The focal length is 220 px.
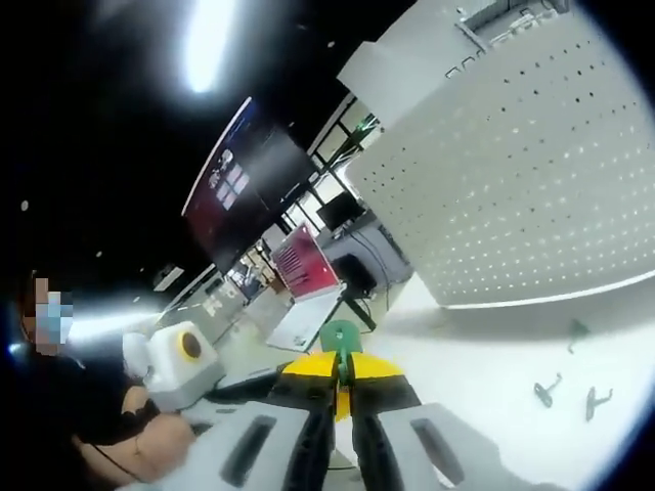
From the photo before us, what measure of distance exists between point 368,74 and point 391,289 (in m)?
2.861

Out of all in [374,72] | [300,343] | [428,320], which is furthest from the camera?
[374,72]

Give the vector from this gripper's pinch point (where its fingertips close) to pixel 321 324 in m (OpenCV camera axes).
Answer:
(-0.065, 0.155, 0.463)

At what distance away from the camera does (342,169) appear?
4.402 metres

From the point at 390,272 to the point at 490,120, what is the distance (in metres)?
2.567

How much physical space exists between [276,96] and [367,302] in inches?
115.82

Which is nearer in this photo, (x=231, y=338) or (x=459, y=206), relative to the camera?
(x=459, y=206)

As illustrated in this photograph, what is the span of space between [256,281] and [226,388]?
16.143 ft

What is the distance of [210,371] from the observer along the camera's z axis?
0.139 metres

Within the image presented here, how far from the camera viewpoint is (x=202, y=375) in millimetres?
127

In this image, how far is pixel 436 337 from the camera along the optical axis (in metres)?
0.396

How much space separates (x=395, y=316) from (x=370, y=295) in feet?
7.165

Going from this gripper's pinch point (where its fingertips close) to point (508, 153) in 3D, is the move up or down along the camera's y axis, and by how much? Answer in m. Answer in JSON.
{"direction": "up", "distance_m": 0.172}

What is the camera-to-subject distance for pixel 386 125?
96.42 inches

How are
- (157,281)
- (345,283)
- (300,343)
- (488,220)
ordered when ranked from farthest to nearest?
(157,281), (345,283), (300,343), (488,220)

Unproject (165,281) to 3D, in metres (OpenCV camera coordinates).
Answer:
(-4.566, 0.805, 4.224)

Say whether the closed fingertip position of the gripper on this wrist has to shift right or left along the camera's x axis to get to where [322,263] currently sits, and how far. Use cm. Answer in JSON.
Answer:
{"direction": "left", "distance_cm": 6.8}

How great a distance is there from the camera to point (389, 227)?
0.412 metres

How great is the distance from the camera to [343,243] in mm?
2766

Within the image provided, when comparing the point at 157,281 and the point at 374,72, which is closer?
the point at 374,72

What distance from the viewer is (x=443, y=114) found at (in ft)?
0.682

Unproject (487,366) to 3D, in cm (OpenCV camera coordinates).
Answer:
(23.4, 18.5, 24.9)

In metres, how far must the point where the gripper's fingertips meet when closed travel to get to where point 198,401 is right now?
0.138

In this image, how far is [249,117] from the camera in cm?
52.1

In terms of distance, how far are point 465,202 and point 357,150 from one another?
4025 mm

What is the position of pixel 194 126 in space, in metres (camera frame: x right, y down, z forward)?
(-1.697, -1.454, 1.779)
